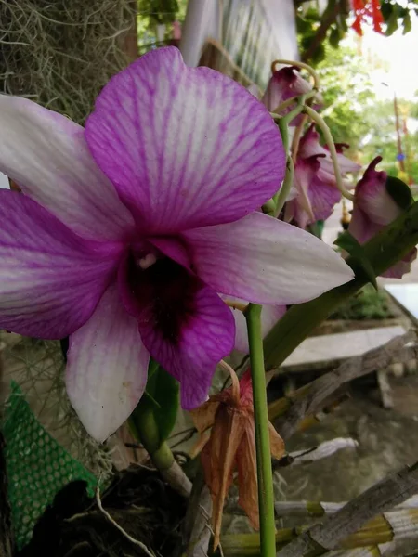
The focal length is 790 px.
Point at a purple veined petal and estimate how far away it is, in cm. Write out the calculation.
Location: (184, 144)
Endpoints: (98, 96), (273, 192)
Size in the image = √((273 - 98)² + (192 - 96)²) = 200 px
Actual size ≈ 3.5 cm
Distance = focal length × actual size / size in the image = 790 × 3.5 / 200 = 13.8 cm
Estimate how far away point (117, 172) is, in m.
0.139
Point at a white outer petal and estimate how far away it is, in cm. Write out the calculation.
Location: (265, 260)
Endpoints: (189, 245), (352, 275)
Size in the image = √((352 - 189)² + (275 - 245)²) = 166 px
Actual size ≈ 3.1 cm
Distance = focal length × actual size / size in the image = 790 × 3.1 / 166 = 14.8 cm
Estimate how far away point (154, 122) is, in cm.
13.7
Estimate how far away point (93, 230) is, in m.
0.148
